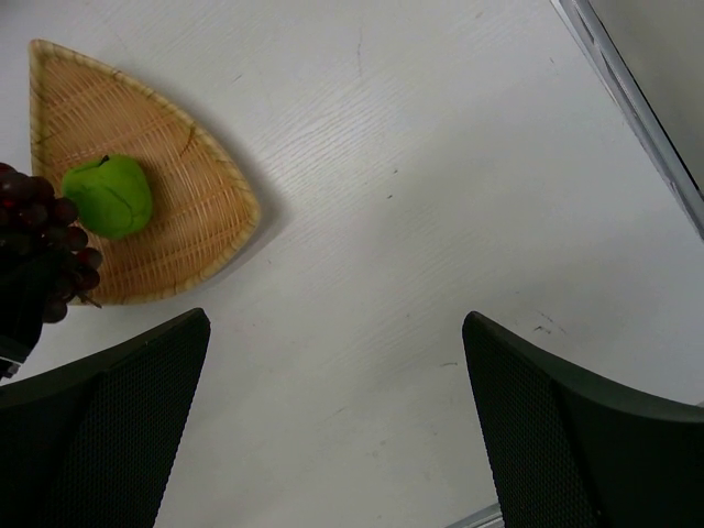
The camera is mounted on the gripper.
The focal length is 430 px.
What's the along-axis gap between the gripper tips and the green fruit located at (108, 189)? approx. 18.4 centimeters
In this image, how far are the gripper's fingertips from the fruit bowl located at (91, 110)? approx. 35.3 centimeters
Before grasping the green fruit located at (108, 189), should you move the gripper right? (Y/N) N
